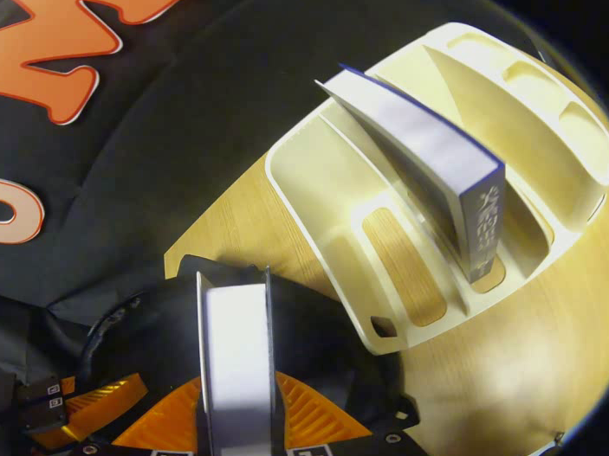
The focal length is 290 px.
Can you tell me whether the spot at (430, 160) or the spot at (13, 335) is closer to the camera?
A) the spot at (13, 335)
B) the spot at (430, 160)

B) the spot at (430, 160)

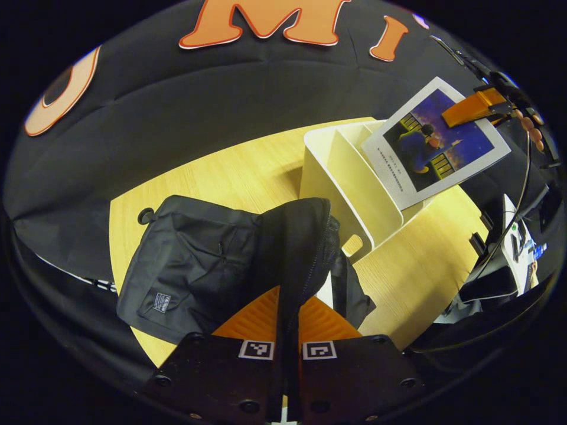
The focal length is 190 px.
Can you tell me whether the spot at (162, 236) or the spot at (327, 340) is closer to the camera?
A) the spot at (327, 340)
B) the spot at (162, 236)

A) the spot at (327, 340)

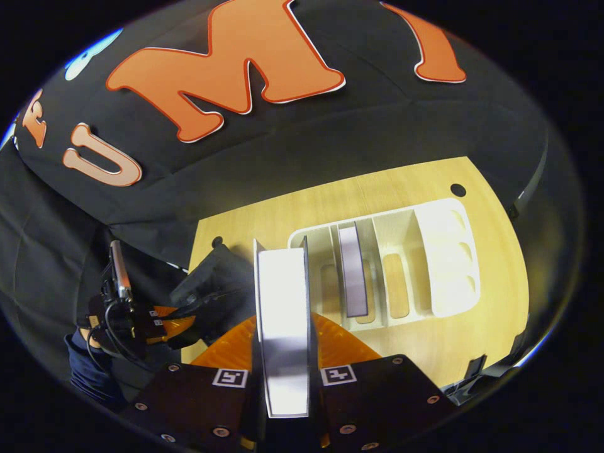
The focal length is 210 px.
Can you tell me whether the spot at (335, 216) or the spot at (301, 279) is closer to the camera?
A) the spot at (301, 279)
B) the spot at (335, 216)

A) the spot at (301, 279)

